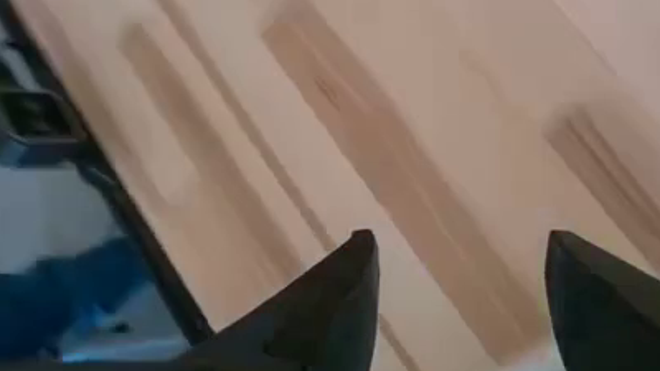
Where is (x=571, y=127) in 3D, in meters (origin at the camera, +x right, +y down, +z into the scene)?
(0.115, -0.027, 0.239)

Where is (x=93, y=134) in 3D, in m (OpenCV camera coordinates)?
(-0.161, -0.036, 0.398)

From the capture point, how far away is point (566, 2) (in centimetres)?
23.5

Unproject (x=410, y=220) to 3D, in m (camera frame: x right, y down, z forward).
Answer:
(0.044, 0.018, 0.284)

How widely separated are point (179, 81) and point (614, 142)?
264 mm

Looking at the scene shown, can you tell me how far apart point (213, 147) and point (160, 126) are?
0.148 ft

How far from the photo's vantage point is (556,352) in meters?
0.247

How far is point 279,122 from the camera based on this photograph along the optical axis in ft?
1.055

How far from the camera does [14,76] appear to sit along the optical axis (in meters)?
0.398

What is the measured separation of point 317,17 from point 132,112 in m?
0.151

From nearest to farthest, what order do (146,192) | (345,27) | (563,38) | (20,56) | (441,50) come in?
(563,38) < (441,50) < (345,27) < (146,192) < (20,56)

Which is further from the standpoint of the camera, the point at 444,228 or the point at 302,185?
the point at 302,185

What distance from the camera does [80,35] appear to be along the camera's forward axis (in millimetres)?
399

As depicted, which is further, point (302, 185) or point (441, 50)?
point (302, 185)

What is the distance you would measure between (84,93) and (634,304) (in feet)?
1.317

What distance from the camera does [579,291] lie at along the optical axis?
82mm

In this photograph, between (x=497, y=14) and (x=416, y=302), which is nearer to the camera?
(x=497, y=14)

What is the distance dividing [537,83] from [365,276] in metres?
0.194

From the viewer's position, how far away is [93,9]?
39.1cm

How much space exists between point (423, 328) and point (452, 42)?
0.152 m

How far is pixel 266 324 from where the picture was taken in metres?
0.070

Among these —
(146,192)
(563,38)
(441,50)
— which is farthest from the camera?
(146,192)

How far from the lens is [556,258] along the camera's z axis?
93 millimetres
